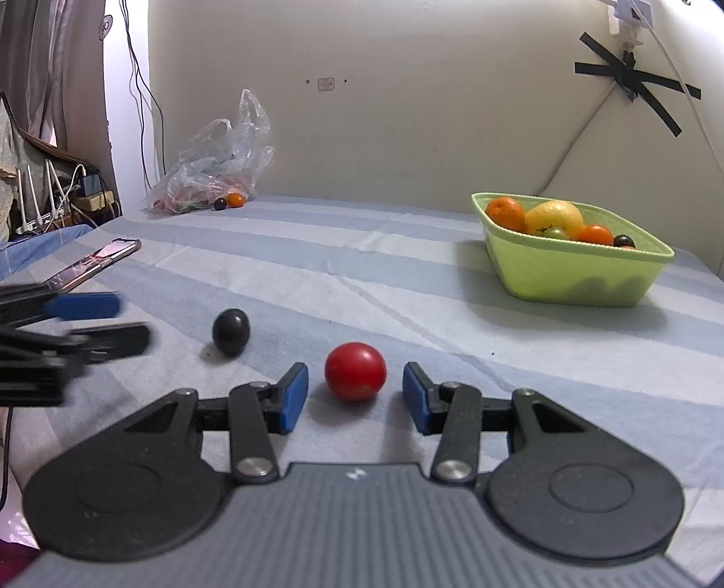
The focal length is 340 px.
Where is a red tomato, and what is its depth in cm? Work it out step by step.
Position in the image: (355, 370)
Edge pixels: (325, 371), (386, 371)
Size in pixels = 386 - 325 = 61 px
True size ≈ 2.7 cm
Distance from the camera = focal length * true size / size in pixels = 340 * 2.7 / 61 = 15.0 cm
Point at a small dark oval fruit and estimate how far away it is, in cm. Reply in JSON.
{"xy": [622, 239], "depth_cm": 20.9}
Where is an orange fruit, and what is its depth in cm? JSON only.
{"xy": [503, 211], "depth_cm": 24.9}
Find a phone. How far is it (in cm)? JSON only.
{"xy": [116, 249], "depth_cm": 37.7}
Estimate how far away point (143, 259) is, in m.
0.357
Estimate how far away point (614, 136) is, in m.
0.341
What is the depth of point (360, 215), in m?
0.467
